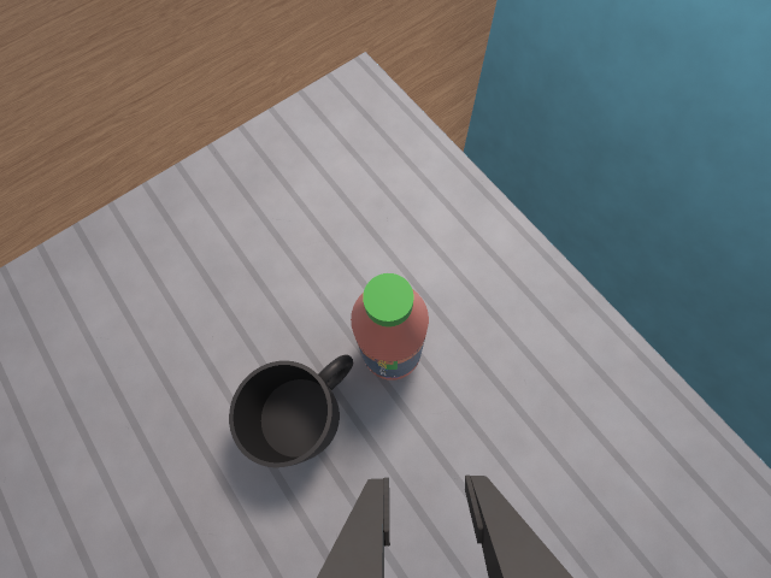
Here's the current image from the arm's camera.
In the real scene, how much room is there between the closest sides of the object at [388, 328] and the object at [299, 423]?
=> About 0.8 cm.
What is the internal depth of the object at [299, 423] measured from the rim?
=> About 6.4 cm.
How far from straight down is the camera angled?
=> About 19°.
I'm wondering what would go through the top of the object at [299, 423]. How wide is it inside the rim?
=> About 7.0 cm.
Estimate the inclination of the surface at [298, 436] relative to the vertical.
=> About 90°.
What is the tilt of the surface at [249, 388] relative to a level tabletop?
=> About 88°.
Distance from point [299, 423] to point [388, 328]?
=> About 16.6 cm.
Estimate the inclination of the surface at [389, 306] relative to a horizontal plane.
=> About 0°.
